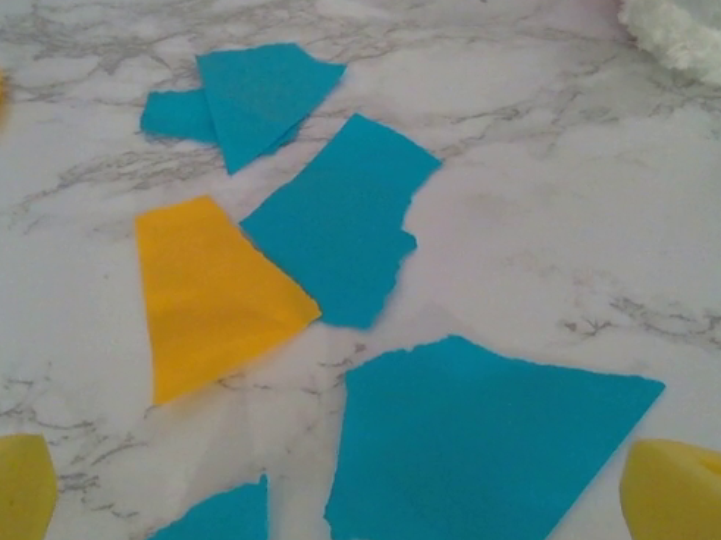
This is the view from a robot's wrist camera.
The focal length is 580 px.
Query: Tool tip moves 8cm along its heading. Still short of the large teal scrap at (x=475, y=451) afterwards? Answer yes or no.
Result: no
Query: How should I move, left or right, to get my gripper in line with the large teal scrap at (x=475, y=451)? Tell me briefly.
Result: The large teal scrap at (x=475, y=451)? right.
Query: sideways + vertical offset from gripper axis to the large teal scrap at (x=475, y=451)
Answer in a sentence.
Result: Move the gripper 3.7cm to the right and 4.4cm down.
